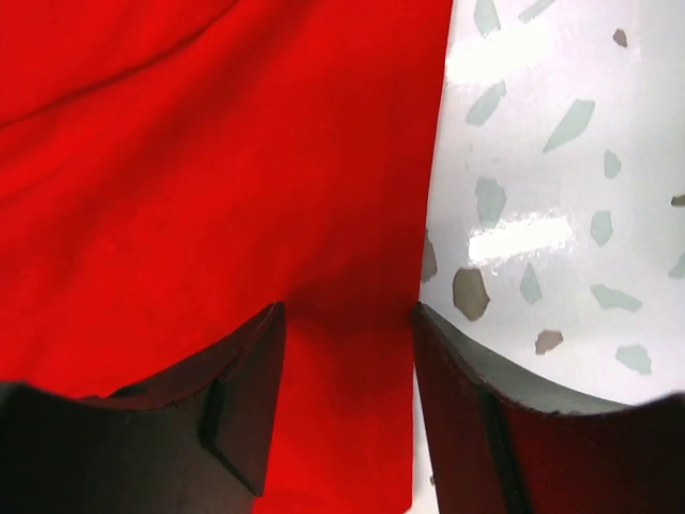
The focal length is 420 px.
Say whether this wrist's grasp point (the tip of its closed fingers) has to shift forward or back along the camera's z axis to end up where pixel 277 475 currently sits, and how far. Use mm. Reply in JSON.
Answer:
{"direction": "forward", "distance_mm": 35}

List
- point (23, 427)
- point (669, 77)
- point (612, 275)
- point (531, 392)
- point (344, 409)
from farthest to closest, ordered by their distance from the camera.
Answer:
point (344, 409) → point (612, 275) → point (669, 77) → point (531, 392) → point (23, 427)

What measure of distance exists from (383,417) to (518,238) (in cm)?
8.6

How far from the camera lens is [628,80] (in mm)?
121

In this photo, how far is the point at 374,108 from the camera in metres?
0.128

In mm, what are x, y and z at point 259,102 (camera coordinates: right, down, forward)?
(-28, -50, 130)

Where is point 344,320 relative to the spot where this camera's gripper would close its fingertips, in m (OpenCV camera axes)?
(-0.001, 0.003, 0.005)

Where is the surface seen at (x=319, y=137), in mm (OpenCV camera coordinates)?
(-10, -40, 132)

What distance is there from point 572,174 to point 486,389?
0.088m

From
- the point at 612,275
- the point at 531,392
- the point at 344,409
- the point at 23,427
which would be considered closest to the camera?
the point at 23,427

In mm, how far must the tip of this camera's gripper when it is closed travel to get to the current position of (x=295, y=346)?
26

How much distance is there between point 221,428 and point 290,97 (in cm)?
9.7

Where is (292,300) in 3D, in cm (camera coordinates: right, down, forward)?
(-2.1, 1.3, 15.4)

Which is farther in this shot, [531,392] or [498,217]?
[498,217]

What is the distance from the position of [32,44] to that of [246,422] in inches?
5.23

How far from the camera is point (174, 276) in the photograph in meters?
0.154

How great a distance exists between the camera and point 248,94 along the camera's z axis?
13.0cm

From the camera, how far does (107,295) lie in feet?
0.521

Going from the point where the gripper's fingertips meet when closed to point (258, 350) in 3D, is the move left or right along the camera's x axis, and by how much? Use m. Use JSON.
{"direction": "left", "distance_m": 0.021}

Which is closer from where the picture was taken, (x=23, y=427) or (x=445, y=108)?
(x=23, y=427)

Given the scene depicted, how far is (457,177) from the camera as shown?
135 mm

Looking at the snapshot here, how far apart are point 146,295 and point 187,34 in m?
0.091

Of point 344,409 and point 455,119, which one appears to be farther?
point 344,409

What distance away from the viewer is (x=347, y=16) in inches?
4.70

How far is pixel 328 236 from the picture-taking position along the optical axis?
14.3 cm

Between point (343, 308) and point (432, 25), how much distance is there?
9.5cm

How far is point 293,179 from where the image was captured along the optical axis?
13.8 cm
